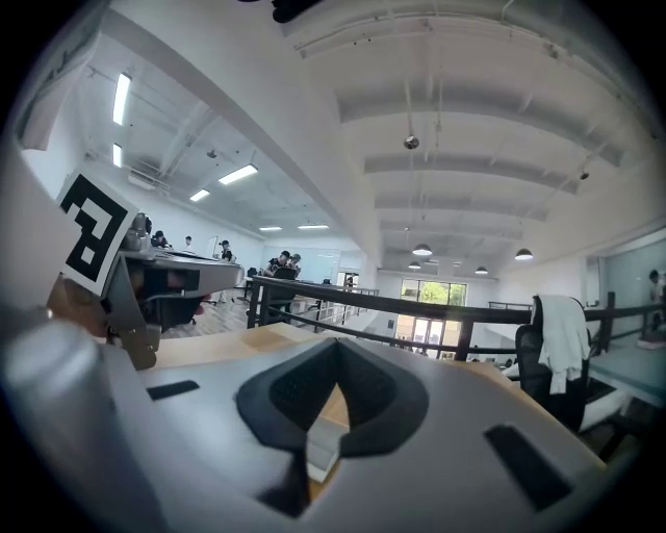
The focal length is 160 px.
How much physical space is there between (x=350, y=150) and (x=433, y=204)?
281.7 centimetres

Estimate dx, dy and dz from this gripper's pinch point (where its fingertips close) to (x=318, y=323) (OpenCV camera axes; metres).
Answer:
(-0.102, 0.346, 0.878)

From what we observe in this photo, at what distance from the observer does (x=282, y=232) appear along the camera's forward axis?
613.3 cm

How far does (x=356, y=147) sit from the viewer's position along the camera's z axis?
2746mm

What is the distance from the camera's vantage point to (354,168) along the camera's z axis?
112.12 inches

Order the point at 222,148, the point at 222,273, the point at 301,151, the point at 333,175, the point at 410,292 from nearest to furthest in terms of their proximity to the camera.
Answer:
the point at 222,273, the point at 301,151, the point at 333,175, the point at 222,148, the point at 410,292

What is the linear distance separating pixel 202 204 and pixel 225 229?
4.108 feet

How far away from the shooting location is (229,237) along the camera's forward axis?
17.610 ft

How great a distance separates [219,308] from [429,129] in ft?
18.153

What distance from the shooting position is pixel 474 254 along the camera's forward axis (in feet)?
16.281

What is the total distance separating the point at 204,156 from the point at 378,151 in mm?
4276

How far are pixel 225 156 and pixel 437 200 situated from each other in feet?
18.788

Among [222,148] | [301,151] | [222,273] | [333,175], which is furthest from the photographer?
[222,148]

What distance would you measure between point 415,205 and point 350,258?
8.935 ft

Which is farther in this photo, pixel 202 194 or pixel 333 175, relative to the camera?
pixel 202 194

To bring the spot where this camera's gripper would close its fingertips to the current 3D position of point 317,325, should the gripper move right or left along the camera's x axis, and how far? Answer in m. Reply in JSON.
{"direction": "left", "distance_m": 0.109}

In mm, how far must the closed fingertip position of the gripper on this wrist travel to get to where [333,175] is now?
2454

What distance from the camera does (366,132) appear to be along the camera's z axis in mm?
2354

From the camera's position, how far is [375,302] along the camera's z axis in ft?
2.835

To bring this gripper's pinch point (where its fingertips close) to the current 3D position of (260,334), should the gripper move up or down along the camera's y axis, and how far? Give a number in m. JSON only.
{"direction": "down", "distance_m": 0.298}

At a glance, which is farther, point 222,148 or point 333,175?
point 222,148

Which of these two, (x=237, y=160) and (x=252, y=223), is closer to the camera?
(x=237, y=160)

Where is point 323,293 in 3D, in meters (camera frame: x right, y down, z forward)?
(-0.080, 0.198, 0.997)

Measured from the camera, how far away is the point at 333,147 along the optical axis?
2.045 metres

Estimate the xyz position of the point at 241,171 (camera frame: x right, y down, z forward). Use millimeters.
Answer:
(-1768, -1721, 2462)

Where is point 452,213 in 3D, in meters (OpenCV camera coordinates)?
(3.409, -1.417, 3.869)

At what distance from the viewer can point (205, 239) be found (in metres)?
4.598
